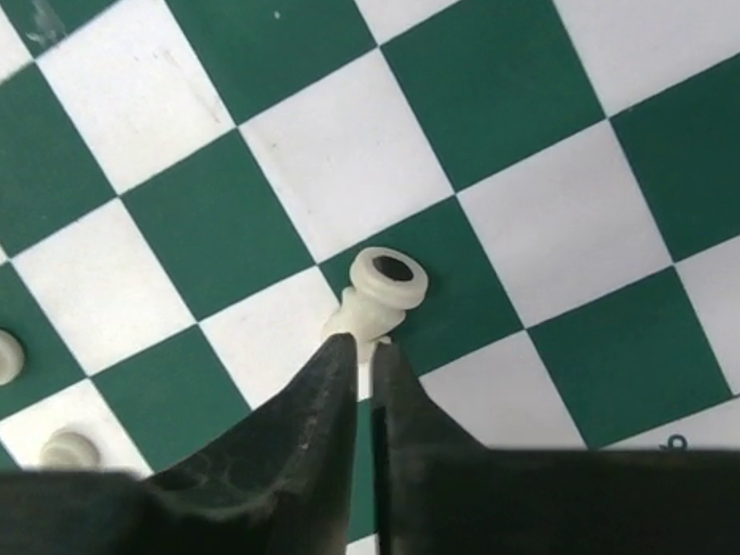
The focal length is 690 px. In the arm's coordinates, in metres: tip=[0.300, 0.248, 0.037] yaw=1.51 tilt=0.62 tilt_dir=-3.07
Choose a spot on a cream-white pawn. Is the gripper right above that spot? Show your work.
Cream-white pawn: at (389, 281)
Going straight down, the gripper lands at: (375, 321)
Error right in the picture ≈ 0.005 m
Error up in the picture ≈ 0.014 m
Picture right, in the arm's axes = (cos(yaw), sin(yaw)) = (cos(1.51), sin(1.51)) = (0.061, 0.998)
Picture up, in the arm's axes = (-sin(yaw), cos(yaw)) = (-0.998, 0.061)
Move = error right * picture right + error up * picture up = 0.005 * (0.061, 0.998) + 0.014 * (-0.998, 0.061) = (-0.014, 0.006) m
Goal = tip + move = (0.300, 0.248) + (-0.014, 0.006) = (0.286, 0.254) m
Distance to move = sqrt((-0.014)^2 + 0.006^2) = 0.015 m
Lined up (within 0.02 m)? 0.015 < 0.02, so yes
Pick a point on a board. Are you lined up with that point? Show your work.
Board: at (686, 107)
Going straight down, the gripper lands at: (375, 321)
Error right in the picture ≈ 0.069 m
Error up in the picture ≈ 0.051 m
Picture right, in the arm's axes = (cos(yaw), sin(yaw)) = (cos(1.51), sin(1.51)) = (0.061, 0.998)
Picture up, in the arm's axes = (-sin(yaw), cos(yaw)) = (-0.998, 0.061)
Move = error right * picture right + error up * picture up = 0.069 * (0.061, 0.998) + 0.051 * (-0.998, 0.061) = (-0.047, 0.072) m
Goal = tip + move = (0.300, 0.248) + (-0.047, 0.072) = (0.253, 0.320) m
Distance to move = sqrt((-0.047)^2 + 0.072^2) = 0.086 m
Lined up (within 0.02 m)? 0.086 >= 0.02, so no
